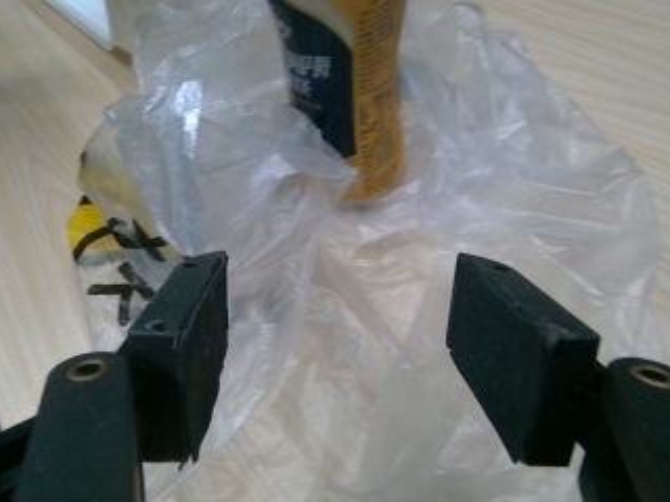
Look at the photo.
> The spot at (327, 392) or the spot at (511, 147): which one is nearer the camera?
the spot at (327, 392)
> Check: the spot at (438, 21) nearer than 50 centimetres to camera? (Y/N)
Y
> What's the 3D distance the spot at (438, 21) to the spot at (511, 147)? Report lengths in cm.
7.8 centimetres
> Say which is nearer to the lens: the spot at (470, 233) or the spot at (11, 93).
the spot at (470, 233)
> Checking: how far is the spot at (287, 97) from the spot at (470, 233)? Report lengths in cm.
10.6 centimetres
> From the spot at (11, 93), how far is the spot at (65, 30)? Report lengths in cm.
9.5 centimetres
